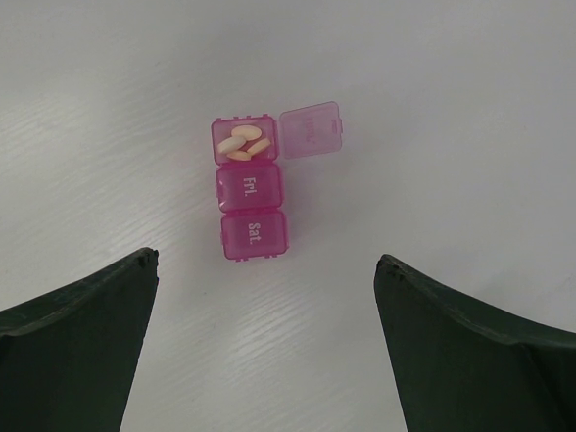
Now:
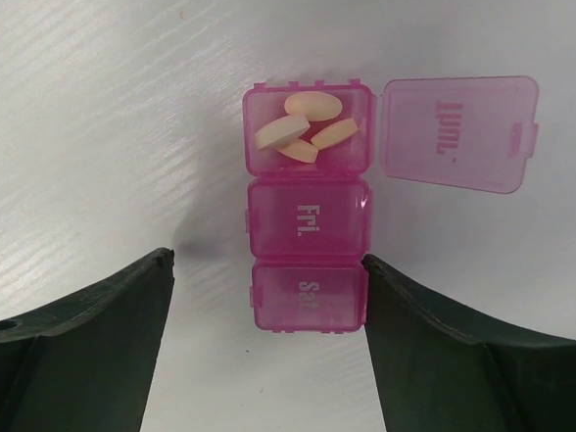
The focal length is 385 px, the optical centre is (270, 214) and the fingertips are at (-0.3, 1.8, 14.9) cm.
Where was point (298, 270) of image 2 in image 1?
[247, 217]
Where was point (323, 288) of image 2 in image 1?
[262, 227]
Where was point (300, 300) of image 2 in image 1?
[250, 236]
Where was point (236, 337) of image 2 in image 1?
[198, 282]
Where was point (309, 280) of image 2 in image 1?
[254, 222]
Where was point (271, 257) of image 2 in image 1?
[231, 211]
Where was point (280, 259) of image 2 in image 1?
[236, 211]
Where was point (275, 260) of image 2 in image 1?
[234, 212]
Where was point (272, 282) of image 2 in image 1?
[233, 227]
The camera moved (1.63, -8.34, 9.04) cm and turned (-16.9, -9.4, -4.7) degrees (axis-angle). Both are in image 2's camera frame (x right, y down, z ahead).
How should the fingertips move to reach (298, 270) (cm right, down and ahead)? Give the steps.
In image 1: (247, 217)
Lens distortion: small
Corrected for the turn = (247, 217) rotated by (16.9, 9.4, 4.7) degrees = (316, 101)
Parallax in y = 101 - 270 = -169 px
Pixels from centre = 101 - 214 = -113 px
Depth = (focal length * move down - pixels from centre * move ahead) / parallax = (385 * (-8.34) - (-113) * 9.04) / (-169) = (-3210.9 - (-1021.52)) / (-169) = -2189.38 / (-169) = 13.0 cm
Right of the camera = (x - centre x) * depth / focal length = (298 - 270) * 13.0 / 385 = 0.9 cm
Down from the camera = (y - centre y) * depth / focal length = (270 - 214) * 13.0 / 385 = 1.9 cm
Offset = (right, down, depth) - fingertips = (0.9, 1.9, 13.0) - (-0.3, 1.8, 14.9) = (1.2, 0.1, -1.9) cm
Between the fingers? maybe
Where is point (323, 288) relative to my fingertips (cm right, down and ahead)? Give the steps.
In image 1: (262, 227)
Lens distortion: small
Corrected for the turn = (262, 227) rotated by (16.9, 9.4, 4.7) degrees = (331, 112)
Parallax in y = 112 - 288 = -176 px
Pixels from centre = 112 - 214 = -102 px
Depth = (focal length * move down - pixels from centre * move ahead) / parallax = (385 * (-8.34) - (-102) * 9.04) / (-176) = (-3210.9 - (-922.08)) / (-176) = -2288.82 / (-176) = 13.0 cm
Right of the camera = (x - centre x) * depth / focal length = (323 - 270) * 13.0 / 385 = 1.8 cm
Down from the camera = (y - centre y) * depth / focal length = (288 - 214) * 13.0 / 385 = 2.5 cm
Offset = (right, down, depth) - fingertips = (1.8, 2.5, 13.0) - (-0.3, 1.8, 14.9) = (2.1, 0.7, -1.9) cm
Between the fingers? maybe
